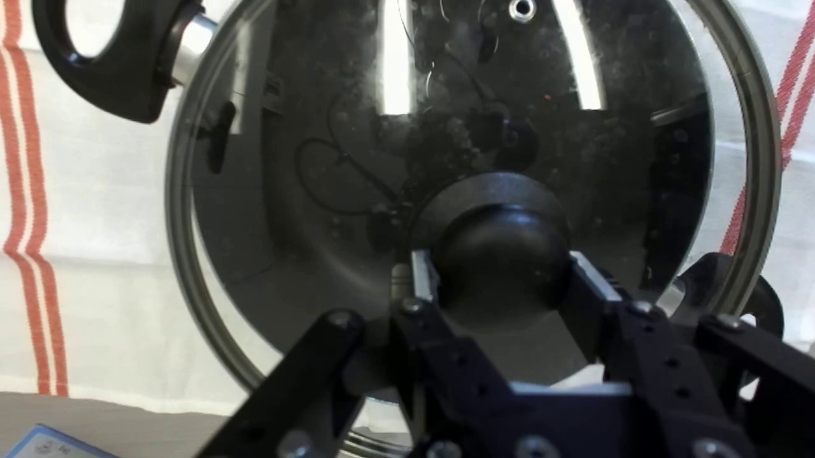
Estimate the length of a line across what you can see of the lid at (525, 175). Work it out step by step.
Real size ~ 25.7 cm
Opposite edges: (168, 175), (777, 175)
Apparent size = 777 - 168 = 609 px
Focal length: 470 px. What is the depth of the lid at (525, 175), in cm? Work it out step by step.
Distance = focal length * real size / apparent size = 470 * 25.7 / 609 = 19.8 cm
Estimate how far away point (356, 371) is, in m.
0.115
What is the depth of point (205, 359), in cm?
38.2
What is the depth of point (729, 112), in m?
0.315
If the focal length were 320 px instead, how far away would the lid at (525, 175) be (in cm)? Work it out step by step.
Distance = focal length * real size / apparent size = 320 * 25.7 / 609 = 13.5 cm
